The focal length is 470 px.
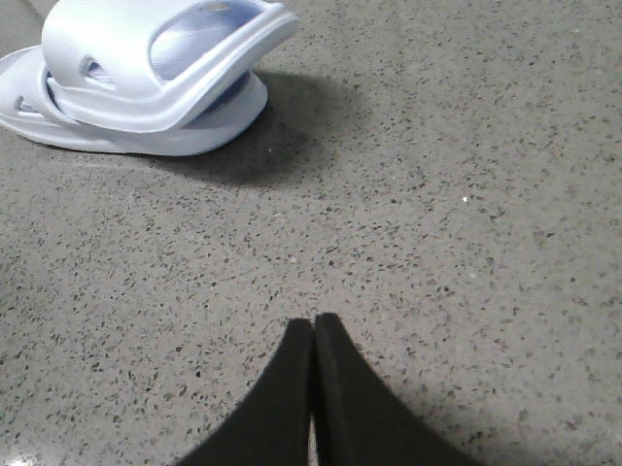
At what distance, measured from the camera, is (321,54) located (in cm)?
33.0

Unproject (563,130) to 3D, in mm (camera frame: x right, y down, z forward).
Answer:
(116, -43, 224)

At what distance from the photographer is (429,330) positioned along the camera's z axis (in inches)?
7.06

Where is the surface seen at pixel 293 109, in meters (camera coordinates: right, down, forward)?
(-0.014, -0.072, 0.299)

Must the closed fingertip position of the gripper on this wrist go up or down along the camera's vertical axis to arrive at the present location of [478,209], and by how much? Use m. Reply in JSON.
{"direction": "up", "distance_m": 0.038}

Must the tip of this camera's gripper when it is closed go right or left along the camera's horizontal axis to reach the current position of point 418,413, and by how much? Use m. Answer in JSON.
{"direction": "right", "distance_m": 0.034}

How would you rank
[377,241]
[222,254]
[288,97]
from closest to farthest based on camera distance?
[377,241], [222,254], [288,97]

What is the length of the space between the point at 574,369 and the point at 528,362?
0.014 meters

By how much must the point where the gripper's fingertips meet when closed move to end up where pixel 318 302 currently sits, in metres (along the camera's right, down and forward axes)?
(0.001, 0.002, 0.084)

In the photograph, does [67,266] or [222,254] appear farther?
[67,266]

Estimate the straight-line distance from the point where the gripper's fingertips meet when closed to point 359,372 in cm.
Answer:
3.3

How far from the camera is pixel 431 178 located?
22.9 cm

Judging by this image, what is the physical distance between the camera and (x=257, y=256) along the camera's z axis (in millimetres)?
228

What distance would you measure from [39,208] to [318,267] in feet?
0.668

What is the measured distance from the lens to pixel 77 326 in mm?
232

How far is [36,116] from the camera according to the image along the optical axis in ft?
1.074

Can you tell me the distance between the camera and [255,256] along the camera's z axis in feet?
0.749

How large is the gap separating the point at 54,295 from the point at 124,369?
73mm

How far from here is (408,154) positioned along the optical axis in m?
0.243

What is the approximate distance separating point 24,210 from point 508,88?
0.992 ft

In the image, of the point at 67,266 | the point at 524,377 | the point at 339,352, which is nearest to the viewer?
the point at 339,352

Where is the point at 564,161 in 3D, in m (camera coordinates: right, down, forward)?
(0.110, -0.027, 0.212)

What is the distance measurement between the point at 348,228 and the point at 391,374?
73 mm

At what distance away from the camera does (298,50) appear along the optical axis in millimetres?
343

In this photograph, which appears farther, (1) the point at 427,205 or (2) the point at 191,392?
(1) the point at 427,205

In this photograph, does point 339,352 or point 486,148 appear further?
point 486,148

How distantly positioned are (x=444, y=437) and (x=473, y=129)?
15.0 centimetres
